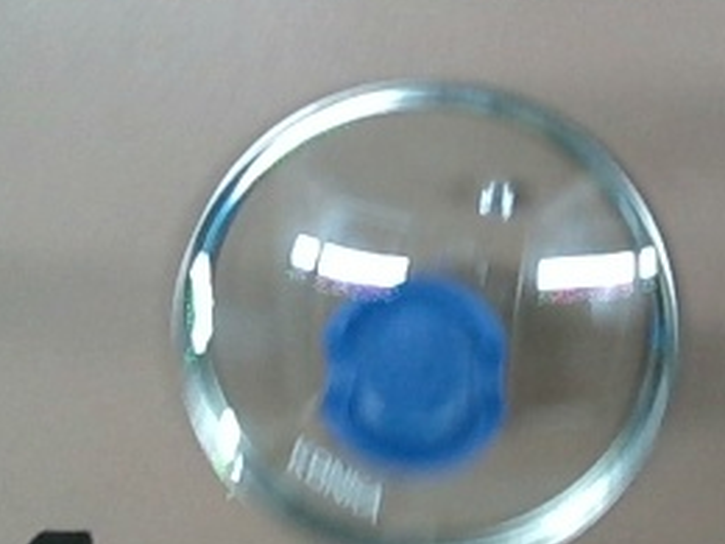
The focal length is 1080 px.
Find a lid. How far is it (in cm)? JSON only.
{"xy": [428, 308], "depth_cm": 32.2}
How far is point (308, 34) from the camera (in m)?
0.368
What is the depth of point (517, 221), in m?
0.374
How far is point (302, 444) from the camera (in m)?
0.386
